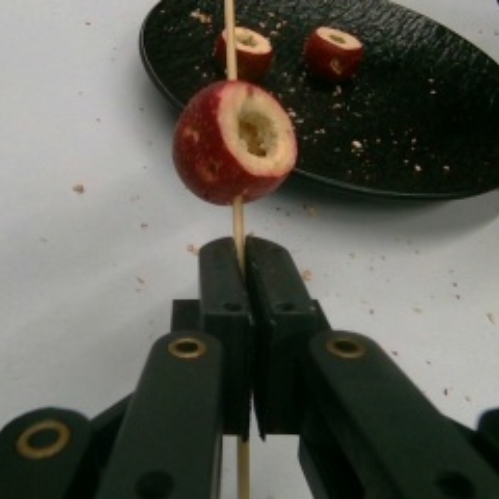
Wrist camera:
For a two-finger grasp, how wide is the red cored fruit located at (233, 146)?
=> 2.5 centimeters
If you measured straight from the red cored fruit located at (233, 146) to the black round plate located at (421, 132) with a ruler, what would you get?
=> 18.2 centimeters
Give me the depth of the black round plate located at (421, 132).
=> 22.7 centimeters
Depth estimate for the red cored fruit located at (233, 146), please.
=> 8.6 centimeters
